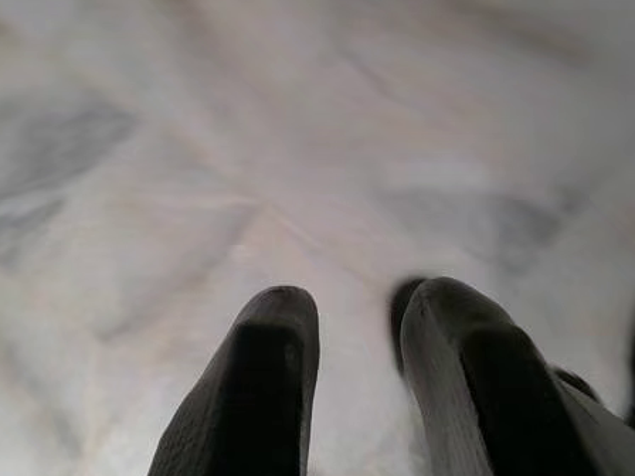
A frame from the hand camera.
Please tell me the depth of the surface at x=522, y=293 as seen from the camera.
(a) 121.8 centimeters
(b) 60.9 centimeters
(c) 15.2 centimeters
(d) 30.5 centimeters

(b)

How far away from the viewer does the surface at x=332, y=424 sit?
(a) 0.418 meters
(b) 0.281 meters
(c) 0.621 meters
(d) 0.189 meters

(c)

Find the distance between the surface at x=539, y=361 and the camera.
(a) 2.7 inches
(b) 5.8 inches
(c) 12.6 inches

(a)

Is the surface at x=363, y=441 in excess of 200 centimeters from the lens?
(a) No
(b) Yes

(a)

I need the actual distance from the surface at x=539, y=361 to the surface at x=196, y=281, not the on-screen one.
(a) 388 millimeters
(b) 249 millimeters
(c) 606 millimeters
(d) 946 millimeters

(c)

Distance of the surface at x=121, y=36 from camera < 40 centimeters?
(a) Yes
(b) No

(b)

